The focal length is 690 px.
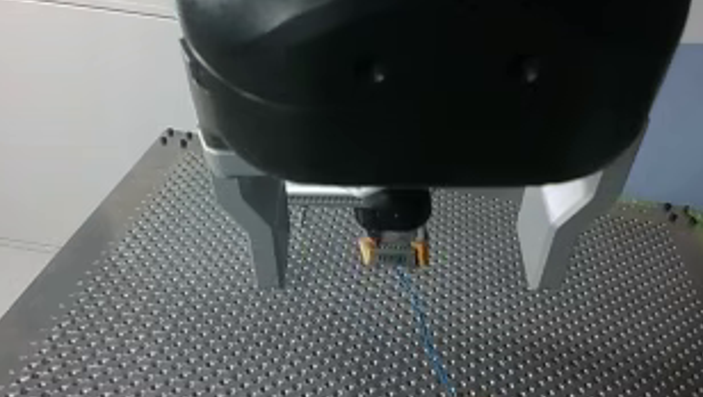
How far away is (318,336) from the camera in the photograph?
729mm

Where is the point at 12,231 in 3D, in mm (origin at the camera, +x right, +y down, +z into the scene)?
(-909, 90, 1869)

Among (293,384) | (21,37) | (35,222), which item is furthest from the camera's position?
(35,222)

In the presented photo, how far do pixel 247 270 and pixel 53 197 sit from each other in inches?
45.79

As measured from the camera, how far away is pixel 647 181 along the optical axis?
1093 mm

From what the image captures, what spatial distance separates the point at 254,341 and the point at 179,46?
95.4 centimetres

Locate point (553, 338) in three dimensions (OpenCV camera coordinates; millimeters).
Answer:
(224, 156, 762)

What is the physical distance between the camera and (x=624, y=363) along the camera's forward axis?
0.74 meters

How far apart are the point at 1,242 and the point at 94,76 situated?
640 mm

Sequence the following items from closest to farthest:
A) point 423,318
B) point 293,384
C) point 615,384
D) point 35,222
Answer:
point 293,384, point 615,384, point 423,318, point 35,222

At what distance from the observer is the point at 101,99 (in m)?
1.60

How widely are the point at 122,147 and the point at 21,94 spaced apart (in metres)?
0.25

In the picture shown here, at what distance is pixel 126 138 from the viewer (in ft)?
5.41

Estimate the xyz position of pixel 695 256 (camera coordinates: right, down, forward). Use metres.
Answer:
(0.463, 0.079, 0.934)

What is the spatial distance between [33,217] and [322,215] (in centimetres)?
120.0

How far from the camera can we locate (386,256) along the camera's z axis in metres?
0.68

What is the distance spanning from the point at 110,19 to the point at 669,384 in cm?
127.2

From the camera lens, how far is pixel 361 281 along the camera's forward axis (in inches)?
32.18

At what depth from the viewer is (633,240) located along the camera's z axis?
0.96 m

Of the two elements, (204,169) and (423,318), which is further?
(204,169)

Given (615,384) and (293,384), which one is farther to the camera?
(615,384)

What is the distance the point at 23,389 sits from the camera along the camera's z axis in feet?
2.06

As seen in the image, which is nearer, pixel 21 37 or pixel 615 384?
pixel 615 384
